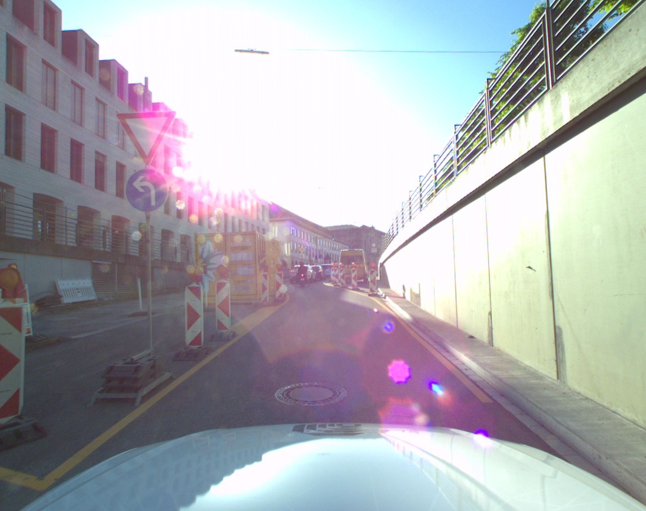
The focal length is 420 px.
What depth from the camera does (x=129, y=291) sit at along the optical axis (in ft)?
72.6

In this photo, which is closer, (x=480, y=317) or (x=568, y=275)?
(x=568, y=275)

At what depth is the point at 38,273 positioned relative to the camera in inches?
614

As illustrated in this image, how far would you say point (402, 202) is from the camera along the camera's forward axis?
1674cm

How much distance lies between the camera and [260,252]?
54.7 feet

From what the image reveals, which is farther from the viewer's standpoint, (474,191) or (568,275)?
(474,191)

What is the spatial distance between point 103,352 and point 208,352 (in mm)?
1978

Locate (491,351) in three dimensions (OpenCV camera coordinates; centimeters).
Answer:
(256, 145, 644)

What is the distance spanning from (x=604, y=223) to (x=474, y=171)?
3.39 m

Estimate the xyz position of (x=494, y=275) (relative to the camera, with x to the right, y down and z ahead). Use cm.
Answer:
(270, 32, 666)

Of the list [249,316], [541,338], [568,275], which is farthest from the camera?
[249,316]

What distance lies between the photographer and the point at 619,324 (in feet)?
12.3

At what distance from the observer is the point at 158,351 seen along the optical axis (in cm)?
767

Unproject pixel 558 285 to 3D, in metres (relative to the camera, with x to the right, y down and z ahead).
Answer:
(2.63, 0.33, 4.73)

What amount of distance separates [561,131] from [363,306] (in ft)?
35.7

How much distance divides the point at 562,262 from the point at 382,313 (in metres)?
8.29

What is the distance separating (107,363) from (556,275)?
257 inches

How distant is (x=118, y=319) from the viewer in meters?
12.8

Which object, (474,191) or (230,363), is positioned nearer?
(230,363)

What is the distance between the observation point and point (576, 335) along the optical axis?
14.4ft

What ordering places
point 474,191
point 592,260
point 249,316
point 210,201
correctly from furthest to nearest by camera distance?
point 210,201
point 249,316
point 474,191
point 592,260

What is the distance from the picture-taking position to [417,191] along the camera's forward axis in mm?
12903

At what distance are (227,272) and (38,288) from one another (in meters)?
6.98
